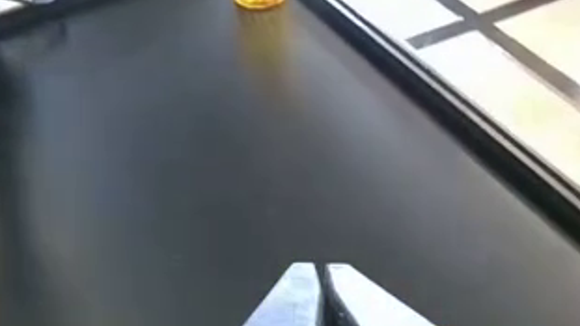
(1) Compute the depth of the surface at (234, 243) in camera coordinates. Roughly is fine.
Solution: roughly 47cm
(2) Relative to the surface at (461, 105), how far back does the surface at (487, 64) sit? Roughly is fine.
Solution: roughly 142cm
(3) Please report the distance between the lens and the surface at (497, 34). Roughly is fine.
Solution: roughly 208cm
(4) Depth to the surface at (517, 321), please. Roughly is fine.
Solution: roughly 41cm
